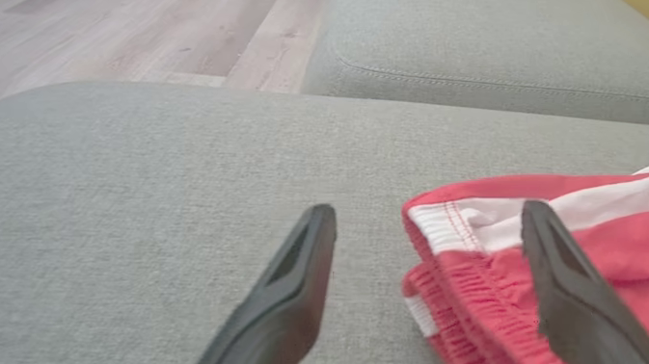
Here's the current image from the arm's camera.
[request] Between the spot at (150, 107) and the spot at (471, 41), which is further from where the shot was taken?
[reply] the spot at (471, 41)
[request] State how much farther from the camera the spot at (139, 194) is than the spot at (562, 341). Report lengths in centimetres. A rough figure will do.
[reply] 20 centimetres
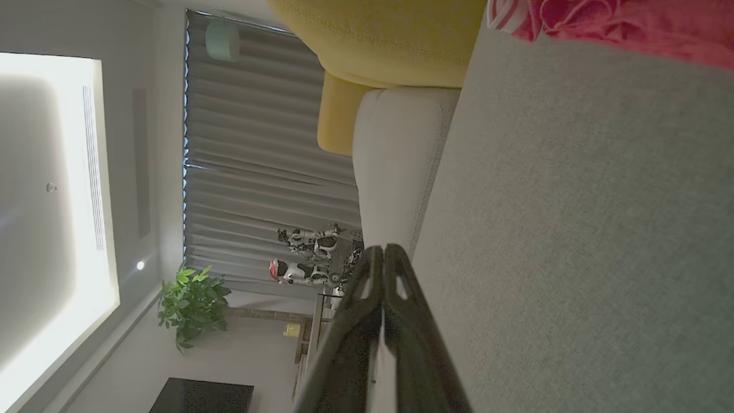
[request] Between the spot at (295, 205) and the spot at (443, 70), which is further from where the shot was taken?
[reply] the spot at (295, 205)
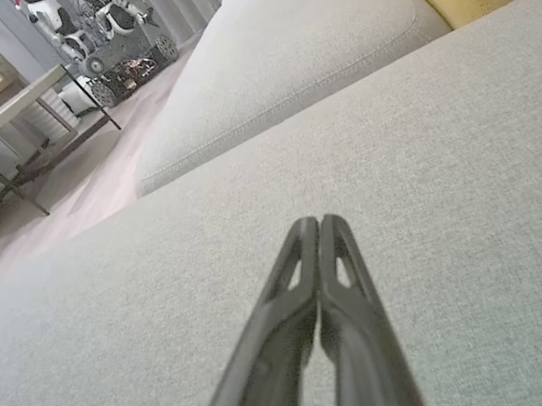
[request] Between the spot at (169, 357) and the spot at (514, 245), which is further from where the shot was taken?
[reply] the spot at (169, 357)
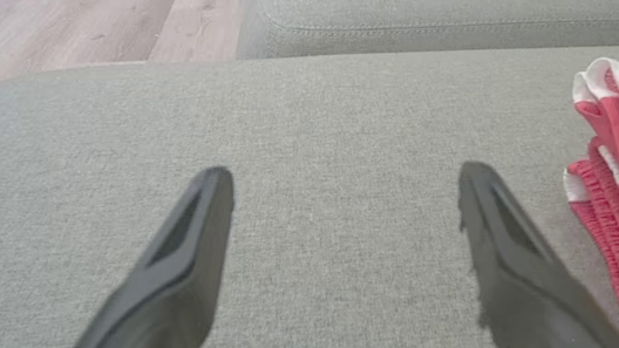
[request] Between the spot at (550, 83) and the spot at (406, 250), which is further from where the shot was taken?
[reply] the spot at (550, 83)
